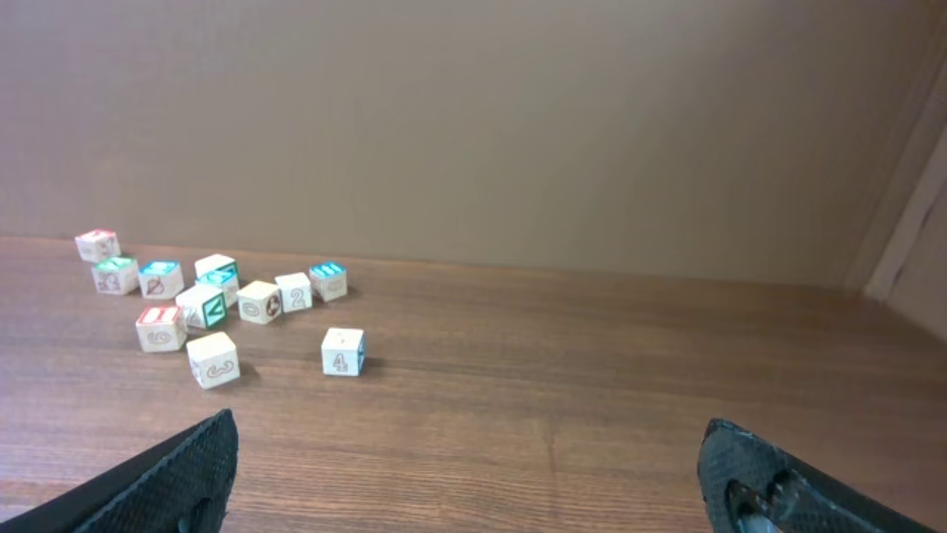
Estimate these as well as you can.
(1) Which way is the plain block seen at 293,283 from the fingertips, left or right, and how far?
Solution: Left 18.4 centimetres.
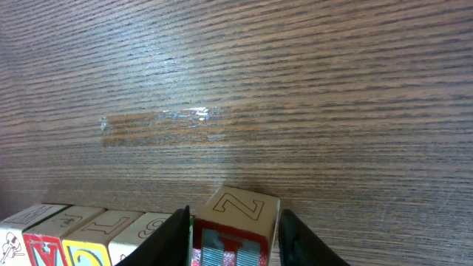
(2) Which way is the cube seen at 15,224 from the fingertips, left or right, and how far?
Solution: Left 12.5 centimetres.
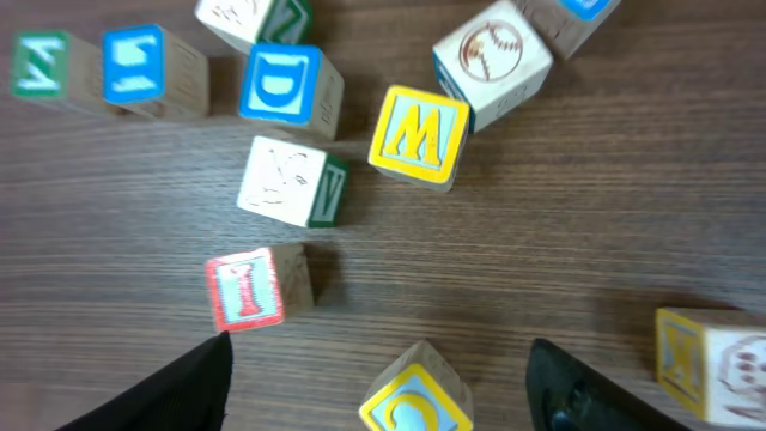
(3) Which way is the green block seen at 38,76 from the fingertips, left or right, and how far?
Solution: Left 15.5 centimetres.
